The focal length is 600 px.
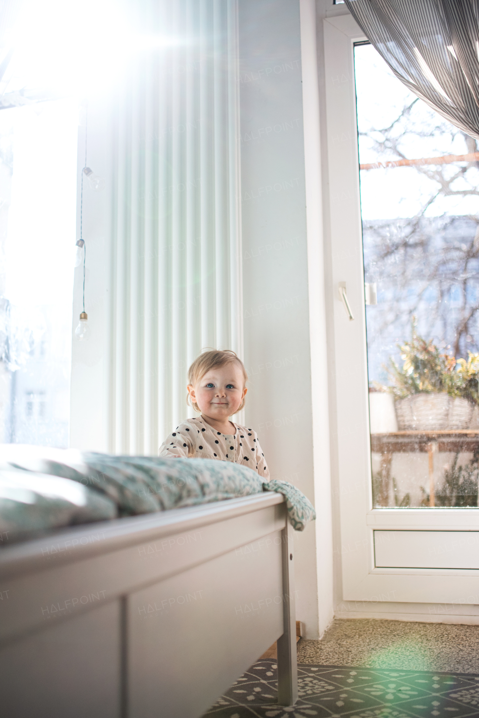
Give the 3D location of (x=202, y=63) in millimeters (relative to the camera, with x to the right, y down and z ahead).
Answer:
(-124, -991, 1989)

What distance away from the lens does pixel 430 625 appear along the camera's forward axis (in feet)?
6.04

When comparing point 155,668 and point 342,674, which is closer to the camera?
point 155,668

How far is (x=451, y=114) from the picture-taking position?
5.78 ft

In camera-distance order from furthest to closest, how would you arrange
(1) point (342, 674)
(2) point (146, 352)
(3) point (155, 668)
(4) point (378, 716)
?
(2) point (146, 352), (1) point (342, 674), (4) point (378, 716), (3) point (155, 668)

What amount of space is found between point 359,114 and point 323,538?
1.46 m

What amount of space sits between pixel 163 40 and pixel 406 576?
6.41ft

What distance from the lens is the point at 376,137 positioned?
2120 millimetres

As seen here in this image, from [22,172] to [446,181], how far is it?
1.59m

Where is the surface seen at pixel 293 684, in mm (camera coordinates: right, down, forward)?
(112, 675, 1259)

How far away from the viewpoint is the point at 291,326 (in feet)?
6.01

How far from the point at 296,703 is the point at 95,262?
145 cm

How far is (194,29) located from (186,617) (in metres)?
1.91

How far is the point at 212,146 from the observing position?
196 centimetres

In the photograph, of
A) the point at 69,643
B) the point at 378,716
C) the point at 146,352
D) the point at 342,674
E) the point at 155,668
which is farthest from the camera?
the point at 146,352

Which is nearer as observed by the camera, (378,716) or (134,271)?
(378,716)

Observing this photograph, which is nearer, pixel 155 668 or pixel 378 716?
pixel 155 668

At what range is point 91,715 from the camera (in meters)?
0.56

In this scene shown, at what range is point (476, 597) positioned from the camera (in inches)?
72.6

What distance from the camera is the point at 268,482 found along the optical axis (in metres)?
1.19

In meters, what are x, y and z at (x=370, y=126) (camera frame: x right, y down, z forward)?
(0.46, -0.83, 2.13)

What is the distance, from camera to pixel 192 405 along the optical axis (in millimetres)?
1833

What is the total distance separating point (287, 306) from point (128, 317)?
0.53 metres
